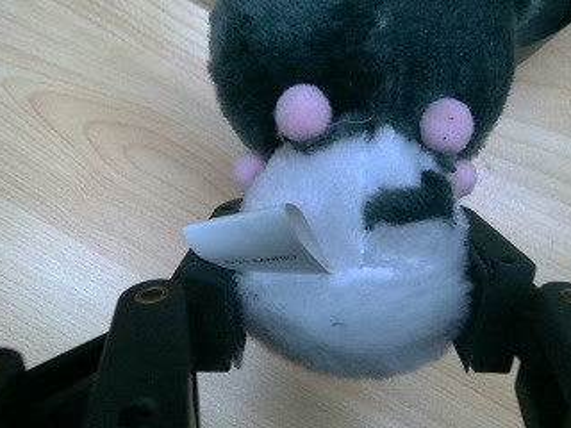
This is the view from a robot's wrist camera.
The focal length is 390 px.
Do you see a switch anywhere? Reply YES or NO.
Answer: NO.
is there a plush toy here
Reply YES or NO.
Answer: YES.
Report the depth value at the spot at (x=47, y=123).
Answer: I'd estimate 182mm.
